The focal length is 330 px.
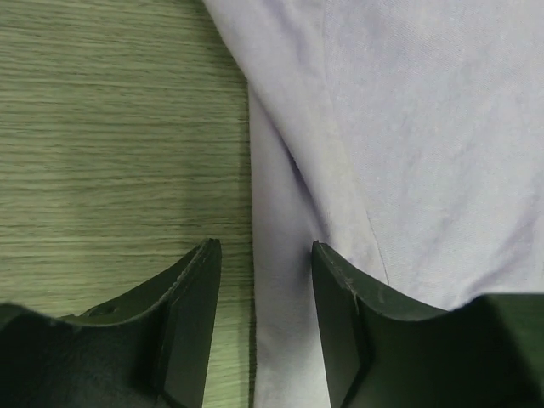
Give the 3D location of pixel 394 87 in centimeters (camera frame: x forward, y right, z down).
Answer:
(16.3, 6.0, -5.8)

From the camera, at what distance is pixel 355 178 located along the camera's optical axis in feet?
0.535

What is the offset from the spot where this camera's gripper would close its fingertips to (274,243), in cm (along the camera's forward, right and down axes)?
(0.6, 0.4, -0.1)

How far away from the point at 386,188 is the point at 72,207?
14.3 centimetres

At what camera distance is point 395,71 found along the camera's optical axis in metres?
0.163

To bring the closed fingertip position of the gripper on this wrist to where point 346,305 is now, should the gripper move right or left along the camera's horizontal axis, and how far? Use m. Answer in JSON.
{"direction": "right", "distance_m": 0.022}

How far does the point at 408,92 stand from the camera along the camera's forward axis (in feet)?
0.542

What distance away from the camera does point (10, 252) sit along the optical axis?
0.438 ft

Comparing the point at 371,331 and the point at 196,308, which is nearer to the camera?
the point at 371,331

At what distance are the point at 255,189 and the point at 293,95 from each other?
4.5 centimetres

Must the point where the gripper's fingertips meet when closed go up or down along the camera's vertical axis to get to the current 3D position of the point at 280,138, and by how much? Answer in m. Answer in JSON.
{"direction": "up", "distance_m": 0.049}

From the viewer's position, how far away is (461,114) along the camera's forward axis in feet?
0.569

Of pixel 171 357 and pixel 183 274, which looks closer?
pixel 171 357

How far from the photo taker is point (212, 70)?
14.7 cm

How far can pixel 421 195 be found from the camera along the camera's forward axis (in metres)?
0.172

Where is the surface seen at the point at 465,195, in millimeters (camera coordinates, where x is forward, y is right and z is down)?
(178, 104, -6)

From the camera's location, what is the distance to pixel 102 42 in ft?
0.445

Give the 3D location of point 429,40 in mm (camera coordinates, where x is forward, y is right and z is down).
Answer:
(165, 78, -83)

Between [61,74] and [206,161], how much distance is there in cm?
6.7

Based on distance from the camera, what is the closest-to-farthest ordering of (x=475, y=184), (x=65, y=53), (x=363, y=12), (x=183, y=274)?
(x=183, y=274), (x=65, y=53), (x=363, y=12), (x=475, y=184)

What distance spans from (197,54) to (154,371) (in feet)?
0.418

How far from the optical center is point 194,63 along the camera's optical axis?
0.145m

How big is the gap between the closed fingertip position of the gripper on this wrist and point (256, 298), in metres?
0.028

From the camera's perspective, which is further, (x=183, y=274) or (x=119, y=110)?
(x=119, y=110)

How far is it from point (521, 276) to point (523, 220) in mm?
33

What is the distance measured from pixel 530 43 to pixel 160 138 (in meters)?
0.201

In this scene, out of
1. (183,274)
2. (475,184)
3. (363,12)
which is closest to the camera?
(183,274)
